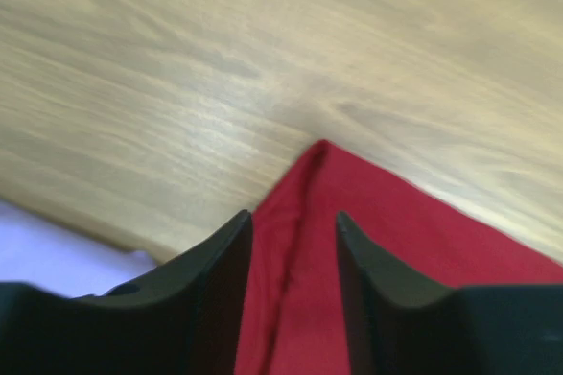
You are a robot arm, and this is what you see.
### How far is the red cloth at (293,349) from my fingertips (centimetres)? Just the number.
13.7

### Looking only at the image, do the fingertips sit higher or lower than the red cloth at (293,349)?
higher

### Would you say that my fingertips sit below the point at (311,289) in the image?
no

